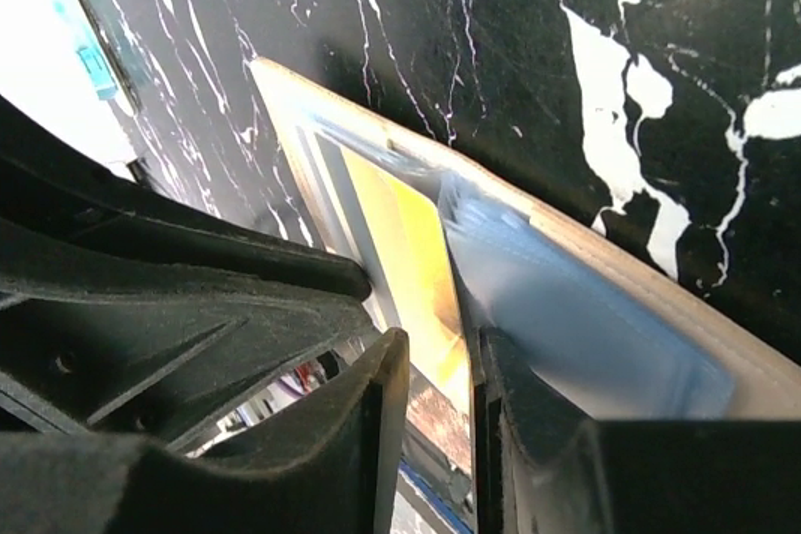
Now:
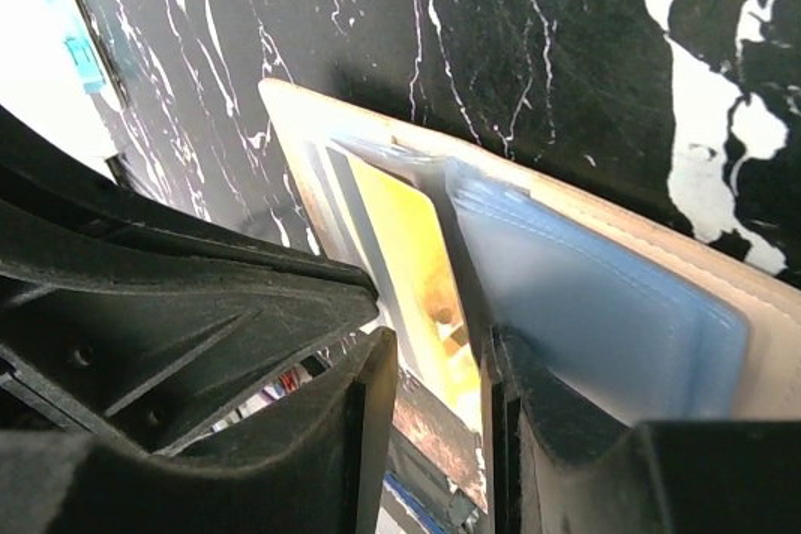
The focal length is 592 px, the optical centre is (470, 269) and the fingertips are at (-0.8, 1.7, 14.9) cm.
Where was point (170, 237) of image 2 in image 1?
[161, 227]
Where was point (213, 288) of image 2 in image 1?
[195, 297]
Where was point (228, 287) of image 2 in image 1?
[211, 296]
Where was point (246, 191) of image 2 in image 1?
[245, 186]
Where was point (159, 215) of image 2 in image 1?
[153, 204]
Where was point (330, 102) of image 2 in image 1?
[316, 90]
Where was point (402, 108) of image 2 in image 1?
[361, 94]
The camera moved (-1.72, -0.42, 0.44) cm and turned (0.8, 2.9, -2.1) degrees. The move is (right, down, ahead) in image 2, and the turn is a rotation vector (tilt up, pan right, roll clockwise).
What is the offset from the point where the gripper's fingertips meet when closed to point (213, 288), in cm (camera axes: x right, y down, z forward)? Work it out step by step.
Match in image 1: (195, 297)
Lens distortion: small
Without the rotation = (195, 297) rotated by (-0.8, -2.9, 2.1) degrees = (156, 295)
Parallax in x = 156 − 213 = -57 px
Pixels from centre = 156 − 470 = -314 px
Depth = (focal length × move right − pixels from centre × move ahead) / parallax = (592 × (-1.72) − (-314) × 0.44) / (-57) = (-1018.24 − (-138.16)) / (-57) = -880.08 / (-57) = 15.4 cm
Right of the camera = (x − centre x) × depth / focal length = (213 − 470) × 15.4 / 592 = -6.7 cm
Down from the camera = (y − centre y) × depth / focal length = (288 − 269) × 15.4 / 592 = 0.5 cm
From the fingertips = (right, down, depth) − fingertips = (-6.7, 0.5, 15.4) − (-0.8, 1.7, 14.9) = (-5.9, -1.2, 0.5) cm
If I closed now, would that point be between the fingertips? no
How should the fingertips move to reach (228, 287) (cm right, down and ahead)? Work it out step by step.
Match in image 1: (211, 296)
Lens distortion: small
Without the rotation = (211, 296) rotated by (-0.8, -2.9, 2.1) degrees = (173, 295)
Parallax in x = 173 − 228 = -55 px
Pixels from centre = 173 − 470 = -297 px
Depth = (focal length × move right − pixels from centre × move ahead) / parallax = (592 × (-1.72) − (-297) × 0.44) / (-55) = (-1018.24 − (-130.68)) / (-55) = -887.56 / (-55) = 16.1 cm
Right of the camera = (x − centre x) × depth / focal length = (228 − 470) × 16.1 / 592 = -6.6 cm
Down from the camera = (y − centre y) × depth / focal length = (287 − 269) × 16.1 / 592 = 0.5 cm
From the fingertips = (right, down, depth) − fingertips = (-6.6, 0.5, 16.1) − (-0.8, 1.7, 14.9) = (-5.8, -1.2, 1.2) cm
If I closed now, would that point be between the fingertips? no
